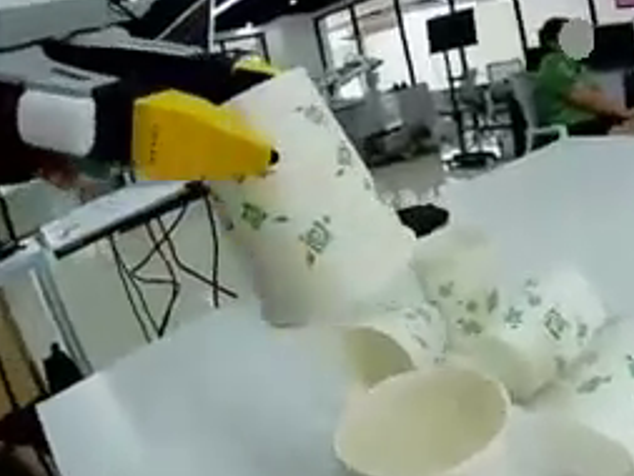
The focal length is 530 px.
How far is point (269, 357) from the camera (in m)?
0.484
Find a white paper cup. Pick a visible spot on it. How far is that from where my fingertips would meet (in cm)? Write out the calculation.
Where the fingertips would meet: at (437, 461), depth ≈ 12.8 cm
White paper cup: at (309, 224), depth ≈ 18.4 cm
Ahead = object depth − fingertip depth = 18.4 − 12.8 = 5.6 cm
Right of the fingertips ≈ -4.1 cm
Down from the fingertips ≈ -6.3 cm
Straight-line distance = √(ahead² + right² + down²) = √(5.6² + (-4.1)² + (-6.3)²) = 9.4 cm
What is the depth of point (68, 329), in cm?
155.6
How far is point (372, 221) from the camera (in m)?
0.196
